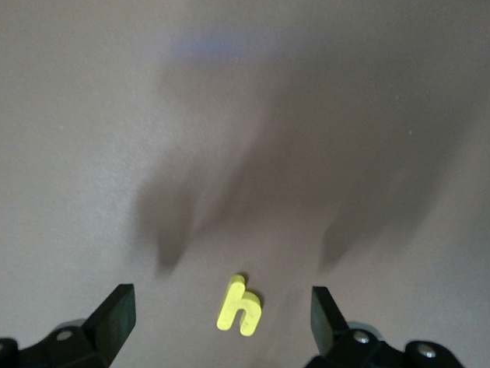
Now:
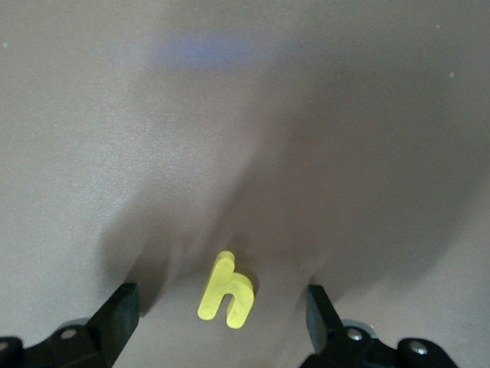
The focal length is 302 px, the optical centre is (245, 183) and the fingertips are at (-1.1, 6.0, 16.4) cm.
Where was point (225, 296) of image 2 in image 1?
[238, 311]
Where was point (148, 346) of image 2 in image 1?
[177, 352]
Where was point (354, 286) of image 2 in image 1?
[349, 288]
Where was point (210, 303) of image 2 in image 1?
[226, 317]
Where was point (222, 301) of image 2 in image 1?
[236, 315]
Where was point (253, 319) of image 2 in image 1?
[262, 327]
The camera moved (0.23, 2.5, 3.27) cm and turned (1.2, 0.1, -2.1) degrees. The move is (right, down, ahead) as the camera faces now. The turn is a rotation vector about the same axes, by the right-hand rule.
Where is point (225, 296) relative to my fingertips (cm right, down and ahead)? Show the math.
Match in image 1: (238, 311)
Lens distortion: small
Without the rotation = (238, 311) rotated by (-1.2, -0.1, 2.1) degrees = (233, 318)
Shift in y = 318 − 296 = 22 px
Pixels from centre = 318 − 183 = 135 px
Depth = (focal length × move down − pixels from centre × move ahead) ÷ shift = (302 × 2.5 − 135 × 3.27) ÷ 22 = (755 − 441.45) ÷ 22 = 313.55 ÷ 22 = 14.3 cm
Right of the camera = (x − centre x) × depth ÷ focal length = (225 − 245) × 14.3 ÷ 302 = -0.9 cm
Down from the camera = (y − centre y) × depth ÷ focal length = (296 − 183) × 14.3 ÷ 302 = 5.4 cm
Offset = (right, down, depth) − fingertips = (-0.9, 5.4, 14.3) − (-1.1, 6.0, 16.4) = (0.2, -0.6, -2.1) cm
If I closed now, would that point be between the fingertips? yes
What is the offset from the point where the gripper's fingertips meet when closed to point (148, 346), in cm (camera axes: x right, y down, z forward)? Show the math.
Match in image 1: (177, 352)
Lens distortion: small
Without the rotation = (177, 352) rotated by (-1.2, -0.1, 2.1) degrees = (169, 358)
Shift in x = 169 − 148 = 21 px
Pixels from centre = 169 − 245 = -76 px
Depth = (focal length × move right − pixels from centre × move ahead) ÷ shift = (302 × 0.23 − (-76) × 3.27) ÷ 21 = (69.46 − (-248.52)) ÷ 21 = 317.98 ÷ 21 = 15.1 cm
Right of the camera ≈ -4.9 cm
Down from the camera ≈ 8.3 cm
Offset = (right, down, depth) − fingertips = (-4.9, 8.3, 15.1) − (-1.1, 6.0, 16.4) = (-3.8, 2.3, -1.3) cm
If I closed now, would that point be between the fingertips? no
